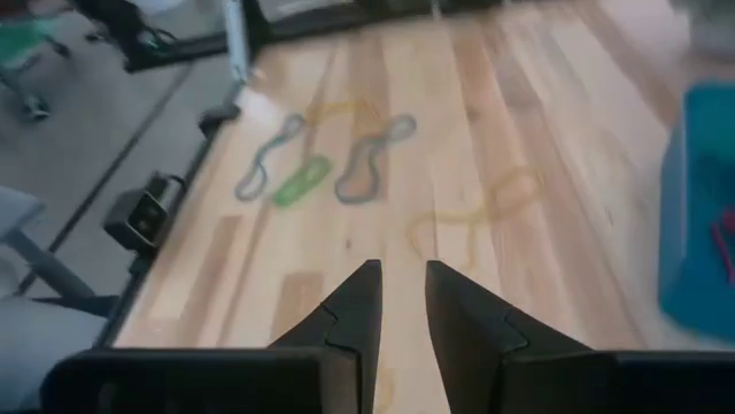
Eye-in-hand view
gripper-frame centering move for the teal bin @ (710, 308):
right by 19 centimetres; down by 7 centimetres
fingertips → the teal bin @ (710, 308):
22 centimetres
